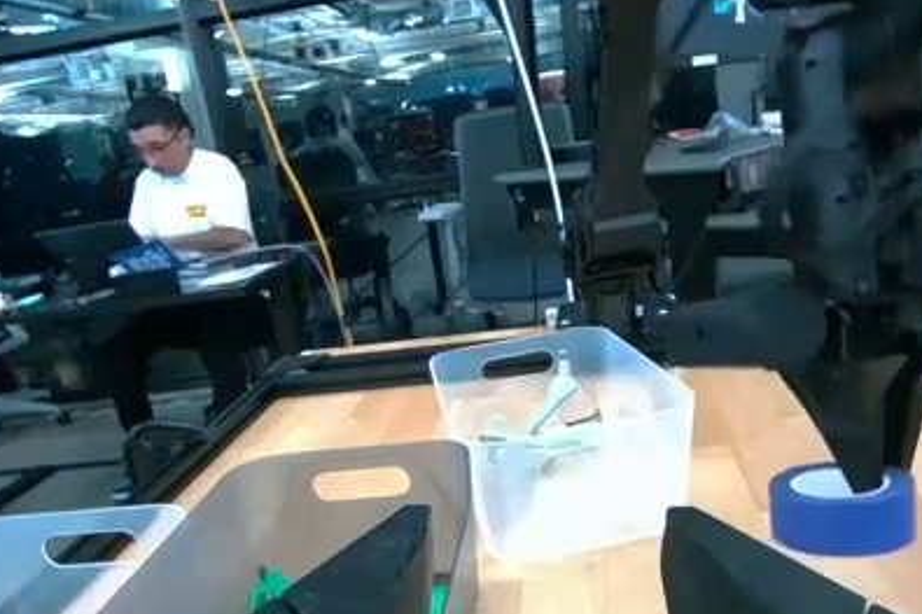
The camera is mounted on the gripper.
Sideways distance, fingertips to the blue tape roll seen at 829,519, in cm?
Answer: Estimate: 14.9cm right.
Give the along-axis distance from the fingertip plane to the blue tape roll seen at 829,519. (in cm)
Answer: Close to 20.6cm.
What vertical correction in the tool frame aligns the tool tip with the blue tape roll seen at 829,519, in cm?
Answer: It's 10.9cm down.
